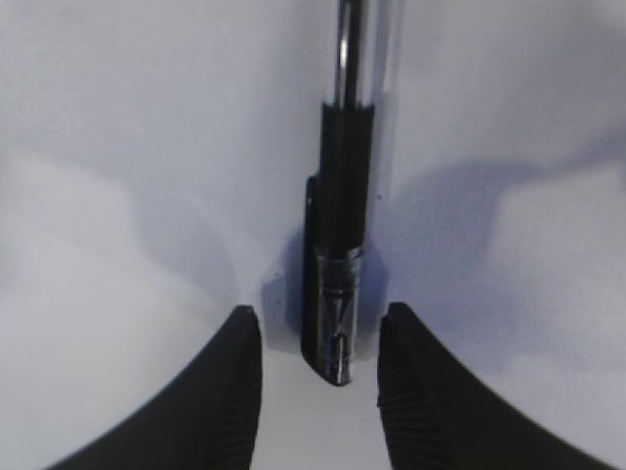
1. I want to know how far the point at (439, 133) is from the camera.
0.10 metres.
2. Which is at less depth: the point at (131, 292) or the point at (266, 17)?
The point at (266, 17).
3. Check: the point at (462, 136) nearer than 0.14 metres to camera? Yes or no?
Yes.
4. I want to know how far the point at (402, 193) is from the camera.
0.11 metres.
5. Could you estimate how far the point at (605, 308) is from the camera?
0.12 metres.
